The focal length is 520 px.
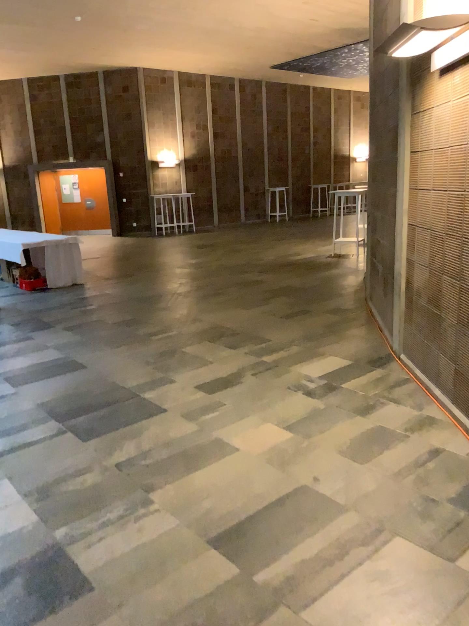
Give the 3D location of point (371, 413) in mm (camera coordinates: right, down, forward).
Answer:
(851, 661, 3219)

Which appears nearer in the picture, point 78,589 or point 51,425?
point 78,589

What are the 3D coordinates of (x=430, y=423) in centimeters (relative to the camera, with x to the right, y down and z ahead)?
(115, 69, 306)

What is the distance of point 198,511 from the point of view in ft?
7.70

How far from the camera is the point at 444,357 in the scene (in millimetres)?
3121

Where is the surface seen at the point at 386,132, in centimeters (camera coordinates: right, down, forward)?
(128, -147, 439)

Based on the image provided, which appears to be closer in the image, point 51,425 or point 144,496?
point 144,496

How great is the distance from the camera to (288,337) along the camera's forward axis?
477 centimetres

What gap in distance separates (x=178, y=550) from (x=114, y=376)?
6.84ft

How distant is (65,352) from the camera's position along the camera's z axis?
4.64 meters

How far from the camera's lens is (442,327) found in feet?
10.4

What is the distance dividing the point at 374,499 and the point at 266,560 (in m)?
0.63

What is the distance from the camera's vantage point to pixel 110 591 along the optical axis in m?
1.91

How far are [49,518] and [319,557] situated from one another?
3.98ft

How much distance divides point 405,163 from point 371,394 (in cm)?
177

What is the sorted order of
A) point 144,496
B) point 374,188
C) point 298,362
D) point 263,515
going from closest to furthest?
1. point 263,515
2. point 144,496
3. point 298,362
4. point 374,188

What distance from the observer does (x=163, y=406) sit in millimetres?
3463

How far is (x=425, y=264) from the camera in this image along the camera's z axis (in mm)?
3506

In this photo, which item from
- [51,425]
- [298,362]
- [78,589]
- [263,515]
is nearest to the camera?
[78,589]

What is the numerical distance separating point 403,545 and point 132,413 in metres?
1.88

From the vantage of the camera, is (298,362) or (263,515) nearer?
(263,515)

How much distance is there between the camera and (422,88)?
344cm

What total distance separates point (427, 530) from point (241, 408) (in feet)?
4.79
